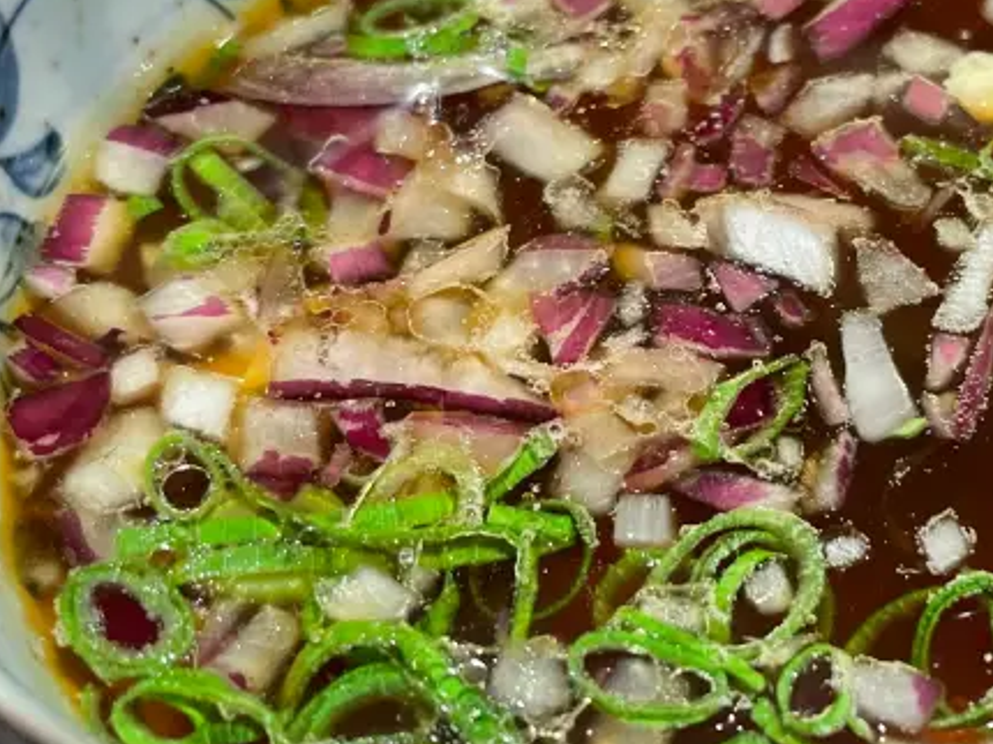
- What's the depth to the chopped red onion at x=396, y=375? Answer in centimeters.
- About 20.3 cm
- Is the chopped white onion at x=874, y=380 less than 10 cm out from the lens? Answer yes or no.
- No
- What's the z-distance of the spot at pixel x=961, y=534 from the camera? Answer in centimeters.
- About 19.3 cm
- How far does the spot at pixel x=299, y=206 lie from the point of view of this shot? Answer in centimeters.
- About 21.8 cm
